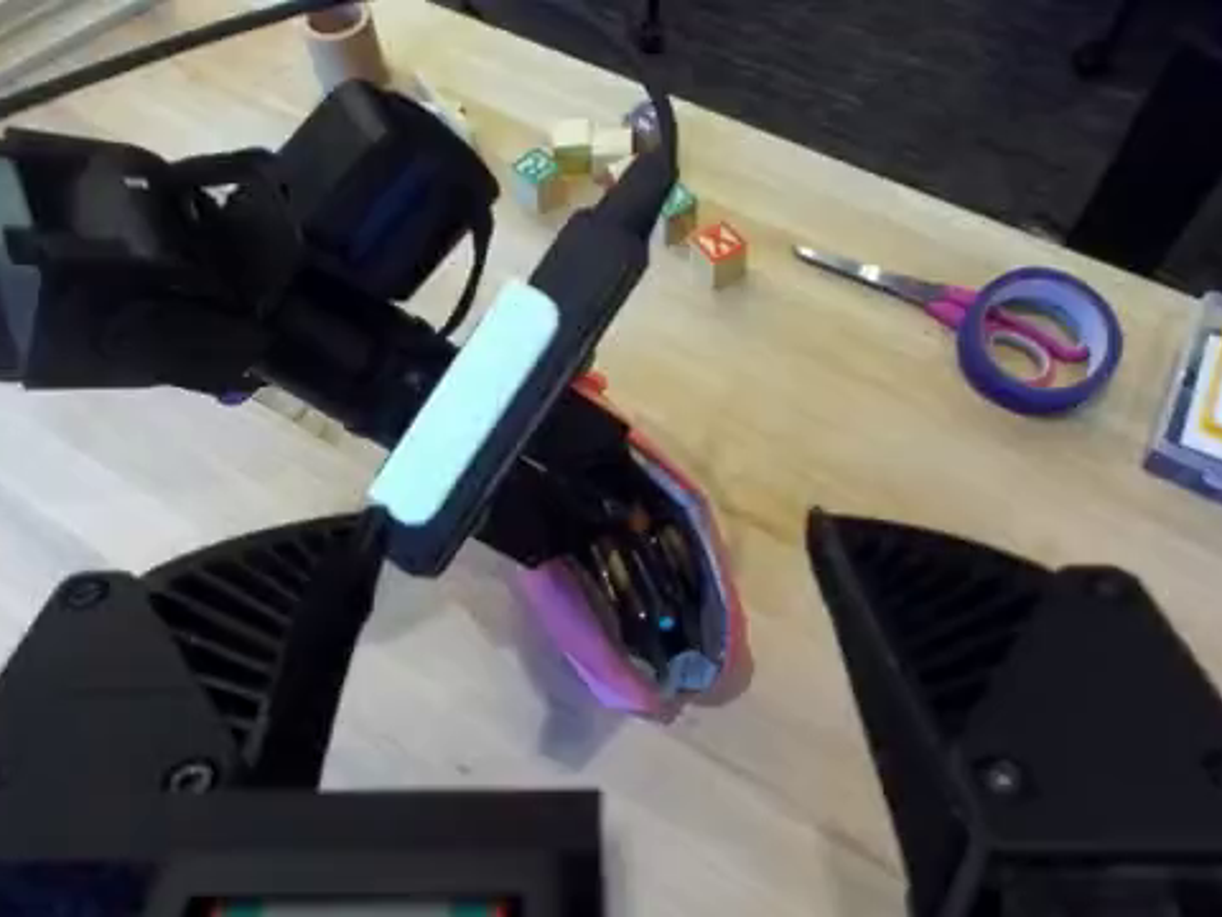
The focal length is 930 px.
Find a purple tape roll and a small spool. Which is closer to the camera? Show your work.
Purple tape roll: pixel (1039, 289), depth: about 62.0 cm
Small spool: pixel (342, 39), depth: about 74.4 cm
Compare the depths: 62.0 < 74.4
Answer: purple tape roll
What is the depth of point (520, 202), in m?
0.72
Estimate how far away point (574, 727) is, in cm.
52.5
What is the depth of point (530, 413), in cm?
28.3
